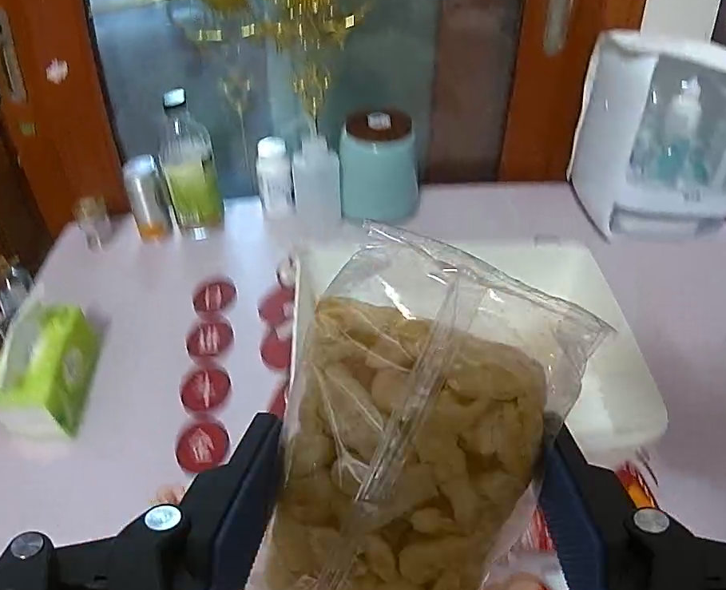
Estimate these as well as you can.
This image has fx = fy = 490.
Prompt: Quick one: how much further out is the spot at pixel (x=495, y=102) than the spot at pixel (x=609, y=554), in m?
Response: 0.627 meters

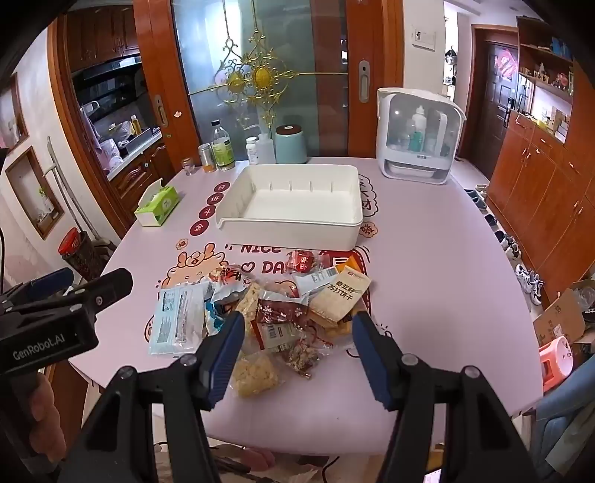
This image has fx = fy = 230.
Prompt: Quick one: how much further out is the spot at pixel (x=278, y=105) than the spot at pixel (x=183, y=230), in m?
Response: 0.117 meters

